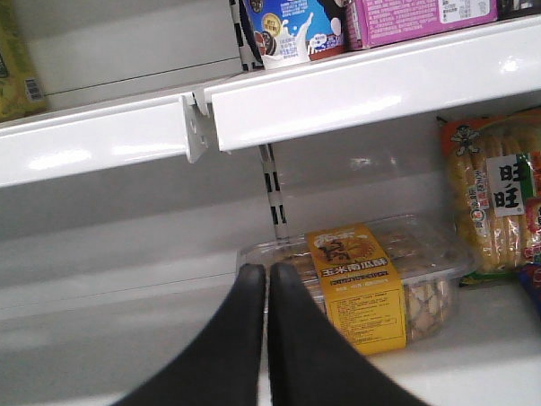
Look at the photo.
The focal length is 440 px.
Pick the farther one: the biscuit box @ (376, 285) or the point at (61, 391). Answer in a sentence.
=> It would be the point at (61, 391).
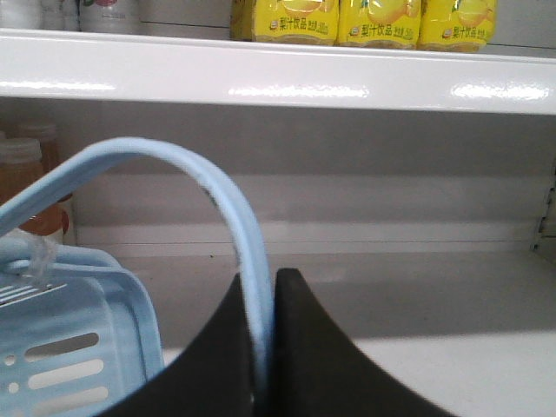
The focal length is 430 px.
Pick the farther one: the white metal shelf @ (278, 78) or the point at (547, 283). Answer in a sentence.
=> It would be the point at (547, 283).
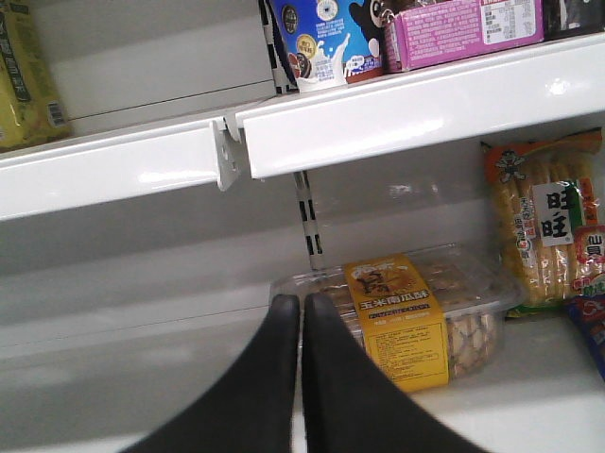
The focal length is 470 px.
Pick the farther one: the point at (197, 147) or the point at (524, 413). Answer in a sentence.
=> It would be the point at (524, 413).
